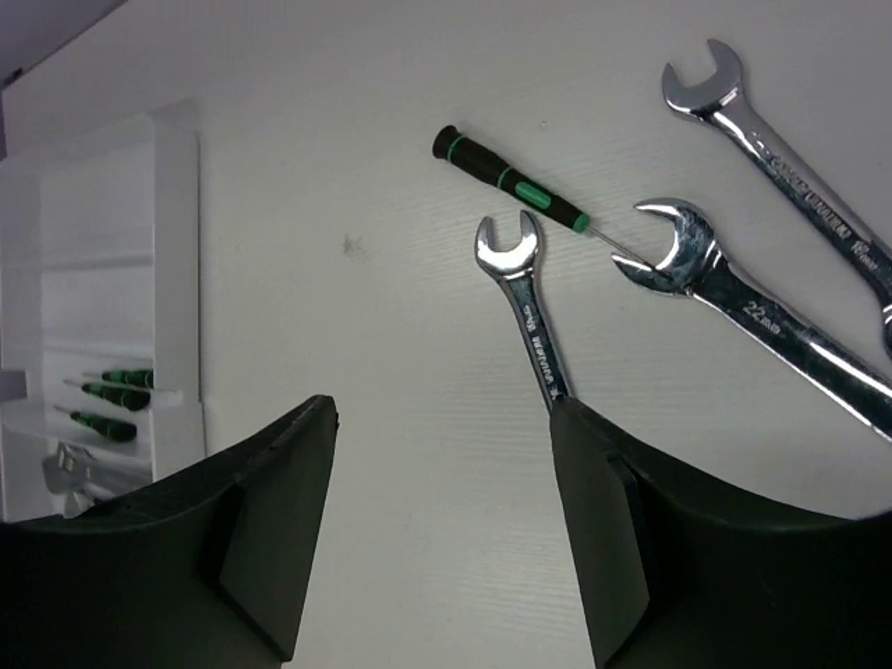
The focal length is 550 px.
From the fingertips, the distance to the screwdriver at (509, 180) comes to 17.0 cm.
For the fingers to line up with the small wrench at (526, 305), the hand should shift 4.4 cm right.
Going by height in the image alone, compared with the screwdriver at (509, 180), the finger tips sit lower.
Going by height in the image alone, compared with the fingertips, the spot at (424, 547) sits lower.
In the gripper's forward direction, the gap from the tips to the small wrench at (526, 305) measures 11.8 cm.
